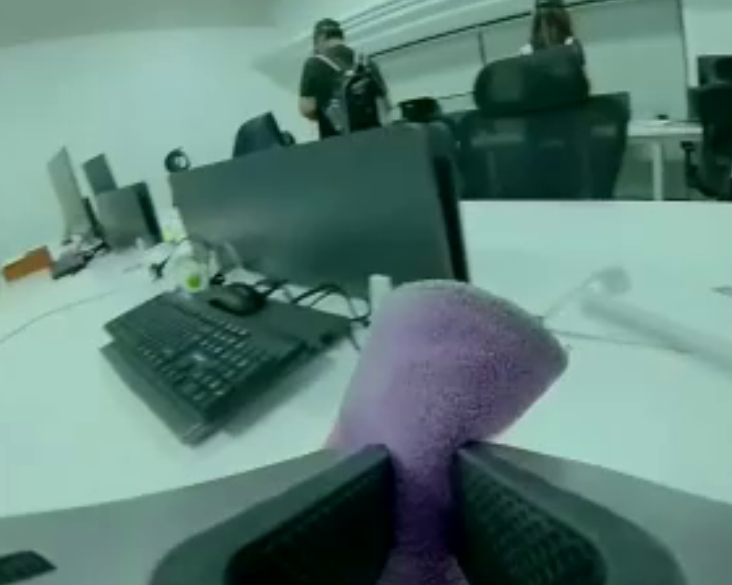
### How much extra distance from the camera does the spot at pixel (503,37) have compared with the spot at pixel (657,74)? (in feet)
2.3 ft

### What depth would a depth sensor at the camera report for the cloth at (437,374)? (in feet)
0.3 ft

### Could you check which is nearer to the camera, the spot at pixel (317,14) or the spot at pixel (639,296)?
the spot at pixel (639,296)

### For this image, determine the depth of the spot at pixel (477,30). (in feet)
10.0 ft

